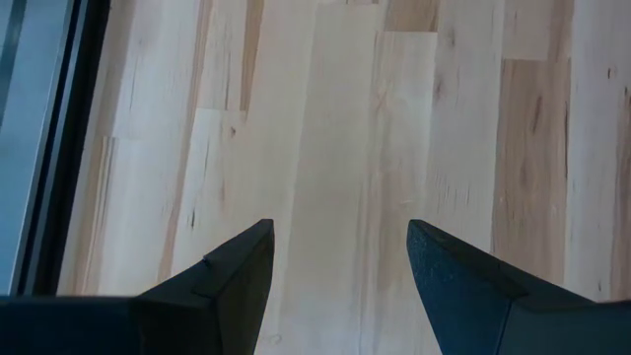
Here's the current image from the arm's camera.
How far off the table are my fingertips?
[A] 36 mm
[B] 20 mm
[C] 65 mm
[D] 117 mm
[D]
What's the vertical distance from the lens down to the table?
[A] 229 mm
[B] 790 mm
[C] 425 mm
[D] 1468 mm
[A]
